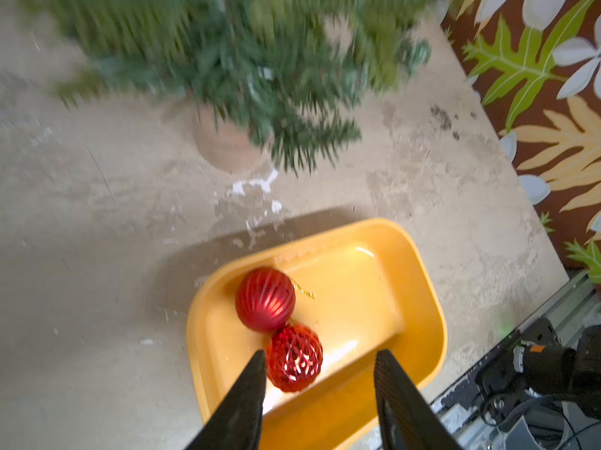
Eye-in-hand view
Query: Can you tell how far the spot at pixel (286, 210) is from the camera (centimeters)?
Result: 32
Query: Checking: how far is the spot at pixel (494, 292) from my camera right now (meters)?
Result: 0.39
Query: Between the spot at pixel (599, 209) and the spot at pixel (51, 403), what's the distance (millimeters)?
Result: 828
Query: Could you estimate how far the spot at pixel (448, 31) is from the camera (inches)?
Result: 25
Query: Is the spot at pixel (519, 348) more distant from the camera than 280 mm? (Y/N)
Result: Y
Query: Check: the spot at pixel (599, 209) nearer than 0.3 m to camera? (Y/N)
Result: N
